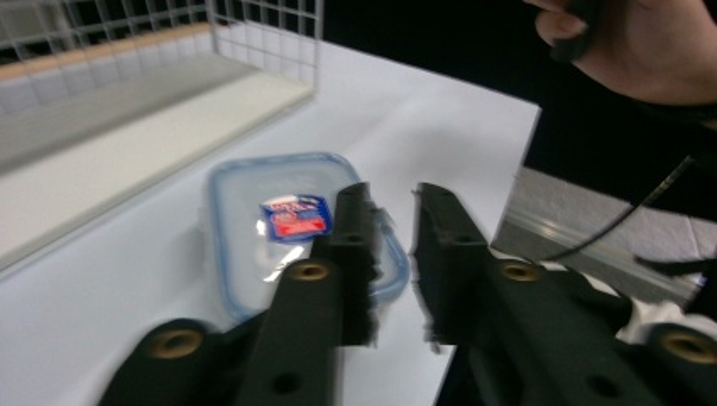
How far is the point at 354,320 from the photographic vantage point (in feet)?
0.285

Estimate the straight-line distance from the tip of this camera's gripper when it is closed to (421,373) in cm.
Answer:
11.6

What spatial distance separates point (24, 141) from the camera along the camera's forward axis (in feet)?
0.931

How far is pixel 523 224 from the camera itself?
1.025m

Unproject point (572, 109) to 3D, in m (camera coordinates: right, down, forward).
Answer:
(0.354, -0.156, 0.604)

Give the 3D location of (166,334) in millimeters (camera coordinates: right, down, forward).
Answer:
(-32, 22, 62)

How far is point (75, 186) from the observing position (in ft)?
0.827

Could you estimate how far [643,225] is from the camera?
3.419 ft

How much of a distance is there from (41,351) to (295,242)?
136mm

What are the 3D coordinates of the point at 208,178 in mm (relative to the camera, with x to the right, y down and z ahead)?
(-90, -15, 221)

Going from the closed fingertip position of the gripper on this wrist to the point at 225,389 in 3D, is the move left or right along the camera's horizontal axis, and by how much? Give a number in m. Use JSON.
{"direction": "left", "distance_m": 0.032}

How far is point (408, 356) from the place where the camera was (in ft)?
0.653

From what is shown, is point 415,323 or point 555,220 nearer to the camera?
point 415,323

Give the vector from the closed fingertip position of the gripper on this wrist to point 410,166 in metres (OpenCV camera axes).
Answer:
(0.039, -0.042, 0.232)

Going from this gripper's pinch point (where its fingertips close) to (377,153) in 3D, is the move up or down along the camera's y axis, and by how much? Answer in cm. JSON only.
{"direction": "up", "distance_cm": 5.6}

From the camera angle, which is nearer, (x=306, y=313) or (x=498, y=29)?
(x=306, y=313)

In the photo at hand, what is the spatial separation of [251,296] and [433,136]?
0.957 ft

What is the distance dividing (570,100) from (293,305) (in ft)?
2.194

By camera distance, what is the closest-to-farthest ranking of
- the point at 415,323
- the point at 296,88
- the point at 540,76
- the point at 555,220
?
1. the point at 415,323
2. the point at 296,88
3. the point at 540,76
4. the point at 555,220

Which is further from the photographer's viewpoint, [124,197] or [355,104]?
[355,104]

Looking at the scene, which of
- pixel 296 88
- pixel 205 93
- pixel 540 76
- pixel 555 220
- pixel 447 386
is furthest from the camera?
pixel 555 220

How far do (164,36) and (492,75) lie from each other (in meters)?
0.527

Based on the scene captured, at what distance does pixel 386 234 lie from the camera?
0.648 ft

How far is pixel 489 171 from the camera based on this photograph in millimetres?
354

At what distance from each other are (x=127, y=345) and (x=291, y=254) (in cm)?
9.9

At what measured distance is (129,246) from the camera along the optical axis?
237 millimetres

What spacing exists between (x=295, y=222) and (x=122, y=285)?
0.113m
